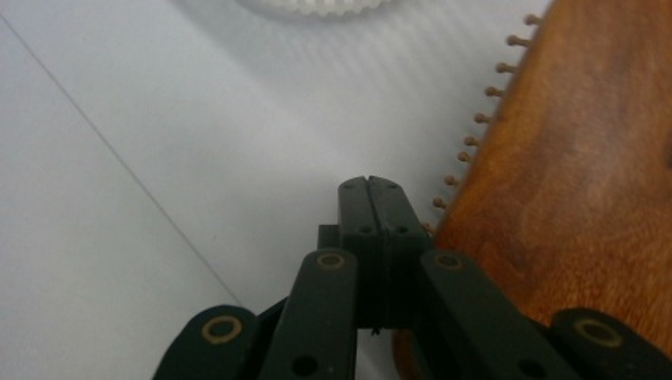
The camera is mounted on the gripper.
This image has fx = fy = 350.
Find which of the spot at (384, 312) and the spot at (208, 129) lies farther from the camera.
The spot at (208, 129)
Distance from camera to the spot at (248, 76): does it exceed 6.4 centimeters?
Yes
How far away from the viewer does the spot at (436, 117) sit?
13.3 centimeters
